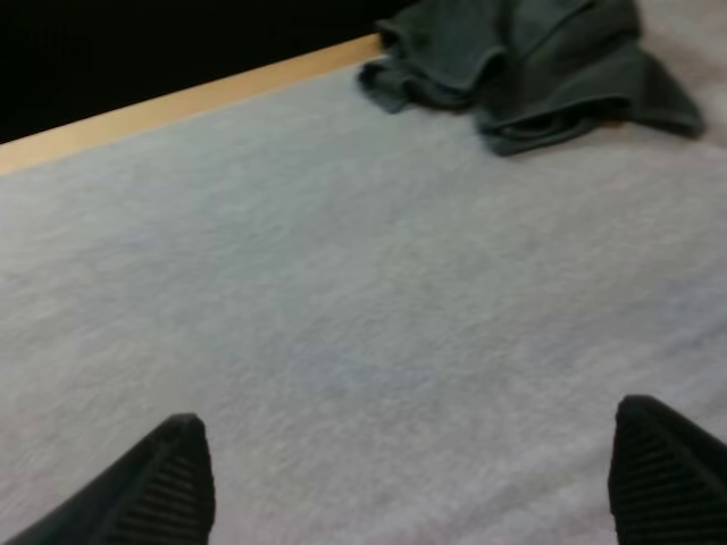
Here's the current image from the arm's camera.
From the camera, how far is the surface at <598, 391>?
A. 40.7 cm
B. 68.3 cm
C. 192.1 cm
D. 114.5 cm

A.

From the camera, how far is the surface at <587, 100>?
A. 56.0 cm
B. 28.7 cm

A.

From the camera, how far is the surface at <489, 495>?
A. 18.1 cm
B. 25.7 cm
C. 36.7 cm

C.

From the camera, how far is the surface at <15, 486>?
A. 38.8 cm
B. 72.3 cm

A.

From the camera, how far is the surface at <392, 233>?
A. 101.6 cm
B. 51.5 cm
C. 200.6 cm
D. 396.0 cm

B.

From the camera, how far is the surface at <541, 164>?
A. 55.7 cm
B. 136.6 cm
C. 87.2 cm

A.

